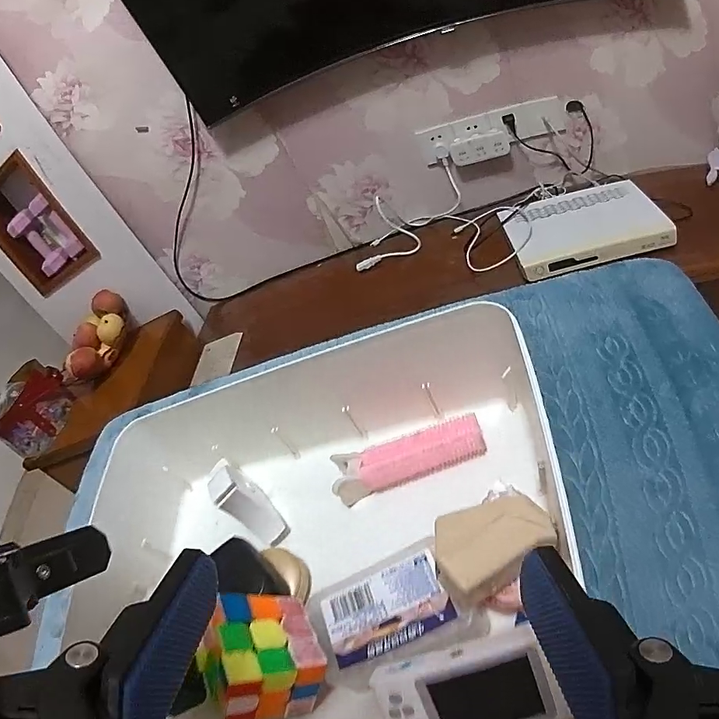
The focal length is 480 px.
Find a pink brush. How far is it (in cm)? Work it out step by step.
Position in the image: (399, 461)
Edges: (334, 482), (483, 437)
Apparent span = √((483 − 334)² + (482 − 437)²) = 156 px
Physical span ≈ 10.1 cm
Depth = focal length × physical span ÷ apparent span = 480 × 10.1 ÷ 156 = 31.1 cm
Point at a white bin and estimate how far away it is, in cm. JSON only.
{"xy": [460, 359], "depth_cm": 29.8}
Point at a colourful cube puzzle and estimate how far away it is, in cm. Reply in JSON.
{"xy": [261, 661], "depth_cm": 21.5}
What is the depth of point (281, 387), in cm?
32.3
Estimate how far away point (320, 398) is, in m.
0.329
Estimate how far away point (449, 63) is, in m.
0.772
